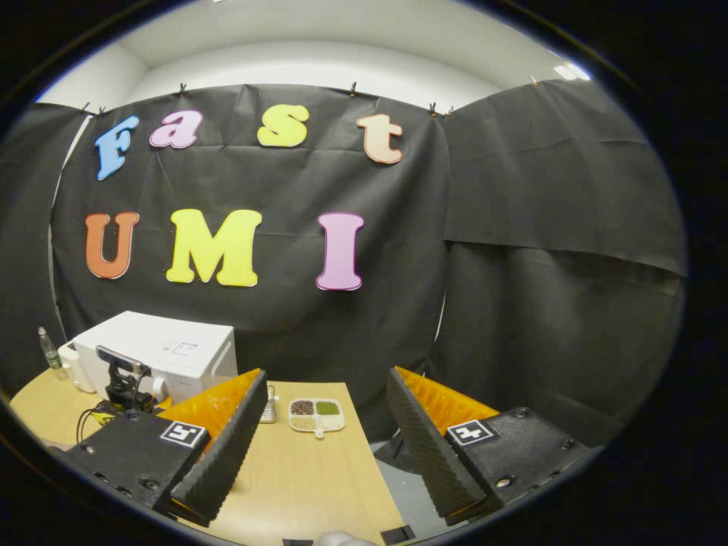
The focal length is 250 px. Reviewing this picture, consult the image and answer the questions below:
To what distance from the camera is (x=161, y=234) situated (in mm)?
656

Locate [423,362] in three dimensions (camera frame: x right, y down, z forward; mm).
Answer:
(291, 462, 1035)

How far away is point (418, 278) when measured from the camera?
0.973 metres

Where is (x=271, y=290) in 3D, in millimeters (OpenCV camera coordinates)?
(-332, 73, 825)

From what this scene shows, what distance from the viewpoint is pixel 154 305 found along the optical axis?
663mm

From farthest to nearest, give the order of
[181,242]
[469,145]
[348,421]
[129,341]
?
[469,145]
[181,242]
[348,421]
[129,341]

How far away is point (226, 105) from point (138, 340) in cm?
108.5

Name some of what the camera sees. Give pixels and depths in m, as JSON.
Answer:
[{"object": "divided tray", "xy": [315, 416], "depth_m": 0.582}]

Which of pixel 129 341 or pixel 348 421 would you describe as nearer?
pixel 129 341

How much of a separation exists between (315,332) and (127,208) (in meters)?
0.974

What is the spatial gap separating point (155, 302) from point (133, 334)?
11.80 inches

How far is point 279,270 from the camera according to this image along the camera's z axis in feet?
2.730

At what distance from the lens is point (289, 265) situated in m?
0.840

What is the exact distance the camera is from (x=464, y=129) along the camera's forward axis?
2.812 feet

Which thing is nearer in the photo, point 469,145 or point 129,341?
point 129,341

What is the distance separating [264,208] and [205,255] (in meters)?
0.295

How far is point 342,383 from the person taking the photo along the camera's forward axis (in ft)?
2.666

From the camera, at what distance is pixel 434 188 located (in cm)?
96.5
